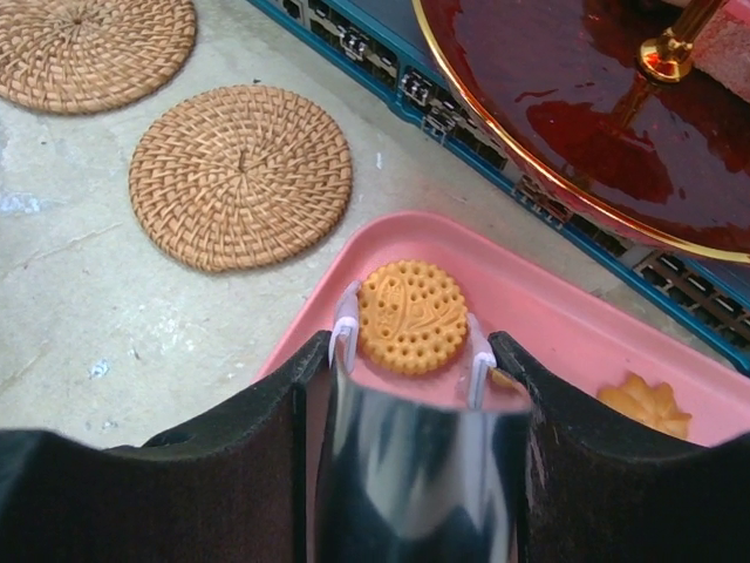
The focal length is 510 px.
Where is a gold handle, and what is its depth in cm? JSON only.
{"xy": [666, 52], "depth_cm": 21.9}
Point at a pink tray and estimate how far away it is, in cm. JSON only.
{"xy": [593, 345], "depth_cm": 22.2}
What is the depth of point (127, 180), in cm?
22.9
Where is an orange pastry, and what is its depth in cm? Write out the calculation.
Location: (641, 401)
Opposite edges: (617, 387), (690, 419)
Span in pixels = √((690 − 617)² + (419 − 387)²) = 80 px
Real span ≈ 3.2 cm
Distance from the camera = focal length × real span / span in pixels = 510 × 3.2 / 80 = 20.4 cm
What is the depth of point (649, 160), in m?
0.204
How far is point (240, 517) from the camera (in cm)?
6.4
